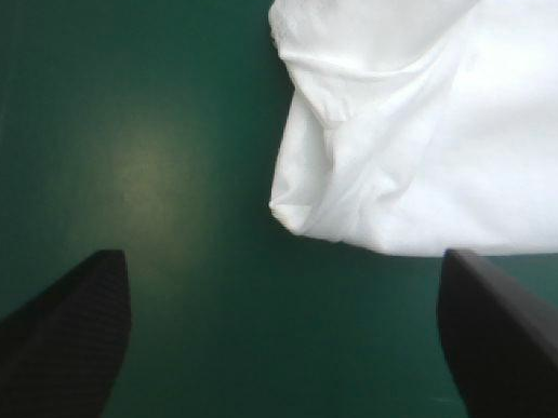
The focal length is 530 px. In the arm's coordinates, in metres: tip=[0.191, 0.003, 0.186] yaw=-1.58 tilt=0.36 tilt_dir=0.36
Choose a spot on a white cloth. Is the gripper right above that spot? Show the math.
White cloth: pixel (455, 45)
Going straight down, the gripper lands at: (316, 222)
Error right in the image ~ 0.055 m
Error up in the image ~ 0.067 m
Image right, in the arm's axes = (cos(yaw), sin(yaw)) = (cos(-1.58), sin(-1.58)) = (-0.009, -1.000)
Image up, in the arm's axes = (-sin(yaw), cos(yaw)) = (1.000, -0.009)
Move = error right * image right + error up * image up = 0.055 * (-0.009, -1.000) + 0.067 * (1.000, -0.009) = (0.067, -0.056) m
Target = tip + move = (0.191, 0.003) + (0.067, -0.056) = (0.258, -0.053) m
Distance to move = sqrt(0.067**2 + (-0.056)**2) = 0.087 m
Lined up (within 0.02 m)? 0.087 >= 0.02, so no
